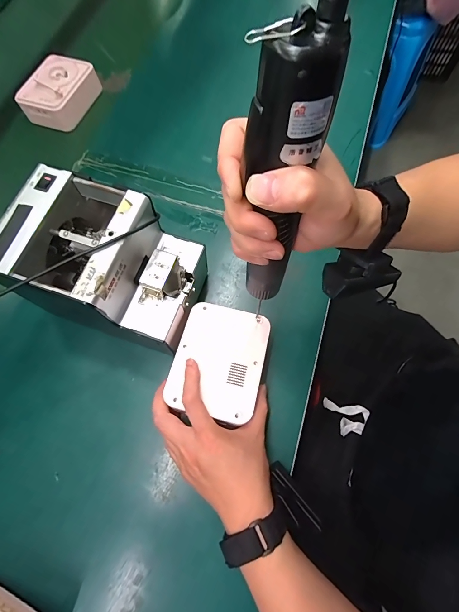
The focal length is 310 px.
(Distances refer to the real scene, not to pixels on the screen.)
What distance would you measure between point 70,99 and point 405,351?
2.428 feet

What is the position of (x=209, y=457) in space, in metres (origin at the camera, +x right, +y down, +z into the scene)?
(-0.019, 0.146, 0.296)

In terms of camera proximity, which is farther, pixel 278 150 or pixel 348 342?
pixel 348 342

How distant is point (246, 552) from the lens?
0.887 feet

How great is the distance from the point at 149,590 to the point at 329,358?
1.462 feet

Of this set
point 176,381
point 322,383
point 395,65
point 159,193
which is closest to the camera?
point 176,381

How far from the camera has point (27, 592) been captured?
1.016 ft

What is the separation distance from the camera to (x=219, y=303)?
424mm

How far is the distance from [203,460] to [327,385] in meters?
0.363

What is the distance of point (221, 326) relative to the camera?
0.363m

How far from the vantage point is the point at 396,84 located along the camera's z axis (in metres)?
1.239

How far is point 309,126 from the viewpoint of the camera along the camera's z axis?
146 mm

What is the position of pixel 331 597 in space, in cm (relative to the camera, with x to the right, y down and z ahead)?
(9.3, 26.5, 27.9)

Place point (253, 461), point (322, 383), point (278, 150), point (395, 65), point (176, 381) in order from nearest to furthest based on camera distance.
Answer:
point (278, 150)
point (253, 461)
point (176, 381)
point (322, 383)
point (395, 65)

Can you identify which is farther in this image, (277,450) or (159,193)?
(159,193)

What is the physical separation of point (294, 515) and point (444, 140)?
6.111 ft

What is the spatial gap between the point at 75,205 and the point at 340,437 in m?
0.462

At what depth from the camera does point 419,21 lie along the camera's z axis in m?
1.050

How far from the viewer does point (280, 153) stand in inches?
6.23

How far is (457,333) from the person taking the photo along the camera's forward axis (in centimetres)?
120.8

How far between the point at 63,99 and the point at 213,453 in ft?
1.960

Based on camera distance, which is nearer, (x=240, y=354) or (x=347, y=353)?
(x=240, y=354)

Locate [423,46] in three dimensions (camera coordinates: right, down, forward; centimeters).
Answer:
(70.7, -94.8, 111.8)
